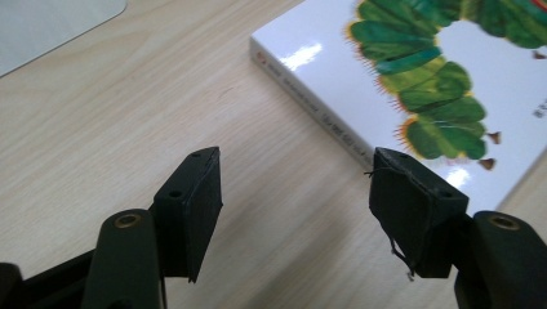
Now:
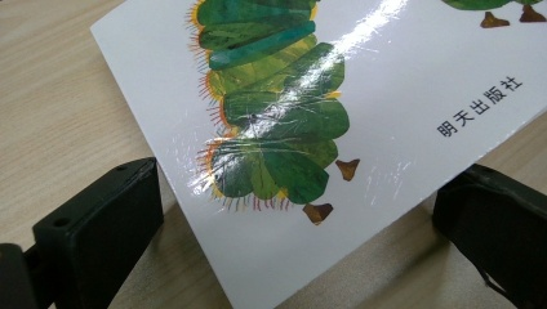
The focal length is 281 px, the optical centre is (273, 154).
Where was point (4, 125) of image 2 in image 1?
[176, 133]
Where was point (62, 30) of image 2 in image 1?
[188, 42]
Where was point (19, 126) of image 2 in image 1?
[190, 133]
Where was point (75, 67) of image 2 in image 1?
[215, 77]
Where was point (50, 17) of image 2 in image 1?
[171, 30]
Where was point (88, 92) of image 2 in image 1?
[237, 98]
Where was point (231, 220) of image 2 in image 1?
hidden
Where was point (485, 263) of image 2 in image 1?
on the gripper
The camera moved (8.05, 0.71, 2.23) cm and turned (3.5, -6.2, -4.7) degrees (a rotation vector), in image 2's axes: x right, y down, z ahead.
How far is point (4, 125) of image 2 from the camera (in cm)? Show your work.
Same point in image 1: (176, 133)
Lens distortion: small
Without the rotation = (176, 133) rotated by (-3.5, 6.2, 4.7) degrees = (210, 144)
Parallax in x = 210 − 4 = 206 px
Pixels from centre = 210 − 273 = -63 px
Depth = (focal length × move right − pixels from centre × move ahead) / parallax = (281 × 8.05 − (-63) × 2.23) / 206 = (2262.05 − (-140.49)) / 206 = 2402.54 / 206 = 11.7 cm
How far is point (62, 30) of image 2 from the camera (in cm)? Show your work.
Same point in image 1: (188, 42)
Lens distortion: small
Without the rotation = (188, 42) rotated by (-3.5, 6.2, 4.7) degrees = (230, 59)
Parallax in x = 230 − 62 = 168 px
Pixels from centre = 230 − 273 = -43 px
Depth = (focal length × move right − pixels from centre × move ahead) / parallax = (281 × 8.05 − (-43) × 2.23) / 168 = (2262.05 − (-95.89)) / 168 = 2357.94 / 168 = 14.0 cm
